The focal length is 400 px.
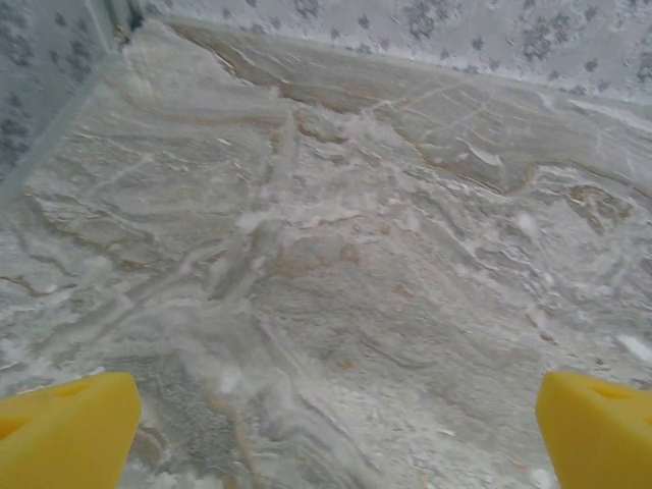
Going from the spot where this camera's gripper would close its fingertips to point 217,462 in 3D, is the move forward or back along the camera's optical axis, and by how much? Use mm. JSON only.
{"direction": "forward", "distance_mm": 110}

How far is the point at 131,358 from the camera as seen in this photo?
0.740 feet

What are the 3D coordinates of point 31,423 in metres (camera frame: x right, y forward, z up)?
(-0.051, 0.068, -0.031)

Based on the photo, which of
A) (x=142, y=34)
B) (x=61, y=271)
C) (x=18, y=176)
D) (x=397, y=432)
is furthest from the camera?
(x=142, y=34)

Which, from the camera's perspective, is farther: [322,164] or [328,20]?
[328,20]

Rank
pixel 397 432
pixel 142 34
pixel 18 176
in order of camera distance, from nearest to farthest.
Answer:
pixel 397 432
pixel 18 176
pixel 142 34

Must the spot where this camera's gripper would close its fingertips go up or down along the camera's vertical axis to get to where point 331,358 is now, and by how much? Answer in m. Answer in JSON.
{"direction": "down", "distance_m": 0.032}

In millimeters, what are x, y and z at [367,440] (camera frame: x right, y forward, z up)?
(20, 215, -106)

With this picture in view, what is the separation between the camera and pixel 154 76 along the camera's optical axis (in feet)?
1.149

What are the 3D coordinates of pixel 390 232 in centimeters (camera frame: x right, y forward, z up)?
(4.3, 28.7, 0.9)

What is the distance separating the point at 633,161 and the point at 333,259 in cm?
29.1

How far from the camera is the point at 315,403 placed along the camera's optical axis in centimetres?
22.2

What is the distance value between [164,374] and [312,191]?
158 mm

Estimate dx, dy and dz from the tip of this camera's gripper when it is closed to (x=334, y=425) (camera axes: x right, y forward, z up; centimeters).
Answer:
(0.1, 12.4, -6.3)

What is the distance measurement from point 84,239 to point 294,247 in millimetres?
139

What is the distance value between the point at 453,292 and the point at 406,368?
6.2 cm

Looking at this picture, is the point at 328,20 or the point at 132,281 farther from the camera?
the point at 328,20

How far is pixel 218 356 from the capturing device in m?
0.231

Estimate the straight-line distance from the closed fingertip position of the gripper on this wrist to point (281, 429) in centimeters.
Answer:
14.0

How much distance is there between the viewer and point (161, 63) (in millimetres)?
361

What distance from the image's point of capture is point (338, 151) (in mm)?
324

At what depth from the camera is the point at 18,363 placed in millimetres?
219

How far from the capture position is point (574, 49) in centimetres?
38.1

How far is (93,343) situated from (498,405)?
23.7cm

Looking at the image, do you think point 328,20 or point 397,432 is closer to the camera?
point 397,432

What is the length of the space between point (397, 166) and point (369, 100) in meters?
0.080

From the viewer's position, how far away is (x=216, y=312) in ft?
0.802
